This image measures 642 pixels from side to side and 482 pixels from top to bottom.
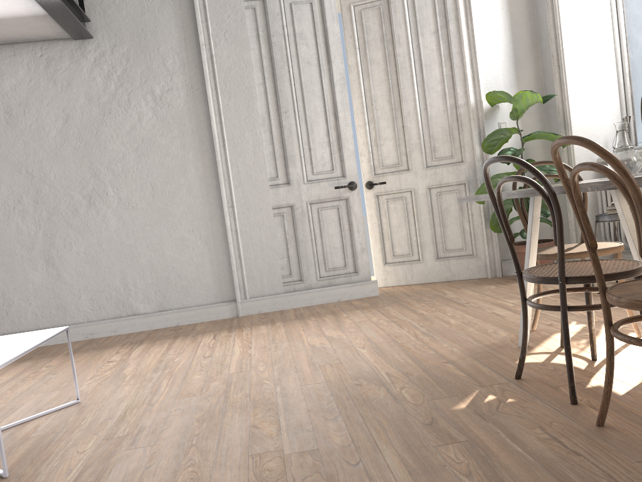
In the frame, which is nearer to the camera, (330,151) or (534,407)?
(534,407)

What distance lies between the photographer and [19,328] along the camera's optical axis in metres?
4.59

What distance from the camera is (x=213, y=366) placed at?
3.19 m

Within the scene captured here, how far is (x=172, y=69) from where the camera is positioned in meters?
4.65

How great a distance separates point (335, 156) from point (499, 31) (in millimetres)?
1855

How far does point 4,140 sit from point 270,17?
241cm

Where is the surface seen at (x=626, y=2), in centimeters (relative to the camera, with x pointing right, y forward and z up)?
(251, 457, 199)

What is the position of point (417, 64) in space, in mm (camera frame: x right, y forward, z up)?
(885, 5082, 1657)

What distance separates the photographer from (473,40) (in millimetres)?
4909

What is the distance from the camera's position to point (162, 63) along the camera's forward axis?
4636mm

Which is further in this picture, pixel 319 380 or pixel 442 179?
pixel 442 179

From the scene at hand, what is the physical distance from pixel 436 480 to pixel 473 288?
321 cm

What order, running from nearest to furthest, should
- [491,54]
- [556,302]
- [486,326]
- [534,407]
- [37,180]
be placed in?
1. [534,407]
2. [486,326]
3. [556,302]
4. [37,180]
5. [491,54]

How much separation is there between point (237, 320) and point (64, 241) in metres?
1.57

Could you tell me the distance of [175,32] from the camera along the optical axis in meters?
4.63

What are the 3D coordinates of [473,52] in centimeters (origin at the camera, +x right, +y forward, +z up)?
(135, 492, 171)

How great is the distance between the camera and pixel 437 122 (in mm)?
5084

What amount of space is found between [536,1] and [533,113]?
0.98 m

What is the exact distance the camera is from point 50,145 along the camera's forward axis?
456 cm

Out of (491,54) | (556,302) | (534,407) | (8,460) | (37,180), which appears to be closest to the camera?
(534,407)

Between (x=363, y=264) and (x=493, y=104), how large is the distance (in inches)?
71.5

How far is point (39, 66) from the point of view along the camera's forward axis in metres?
4.52

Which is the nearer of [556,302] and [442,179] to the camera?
[556,302]
